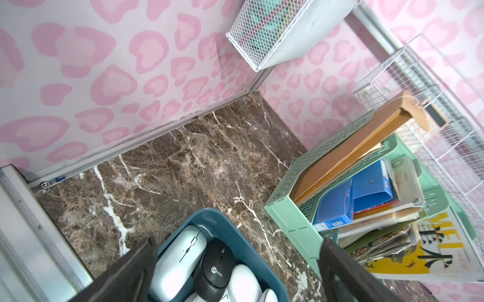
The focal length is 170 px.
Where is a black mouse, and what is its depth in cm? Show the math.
Position in the image: (212, 273)
Endpoints: (198, 264), (230, 278)
Apparent size = √((230 − 198)² + (278 − 264)²) = 35 px
Actual size ≈ 6.1 cm
Distance = focal length × actual size / apparent size = 170 × 6.1 / 35 = 29.6 cm
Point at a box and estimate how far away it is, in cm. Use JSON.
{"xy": [402, 108], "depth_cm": 23.2}
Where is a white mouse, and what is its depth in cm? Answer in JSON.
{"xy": [180, 257], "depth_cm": 28.1}
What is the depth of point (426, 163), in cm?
43.5
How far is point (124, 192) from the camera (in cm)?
31.0
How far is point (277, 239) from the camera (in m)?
0.431
